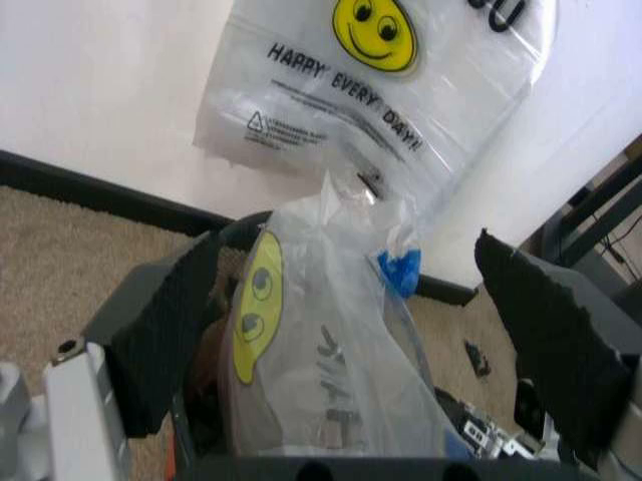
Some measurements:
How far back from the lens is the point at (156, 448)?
From the look of it, the point at (156, 448) is 41.0 centimeters from the camera.
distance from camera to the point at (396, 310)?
Measured from the camera, the point at (396, 310) is 32.8 centimeters away.
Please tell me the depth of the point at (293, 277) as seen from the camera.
The point at (293, 277) lies at roughly 27.9 centimeters from the camera.
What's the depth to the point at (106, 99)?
The distance between the lens and the point at (106, 99) is 41.4 centimeters.
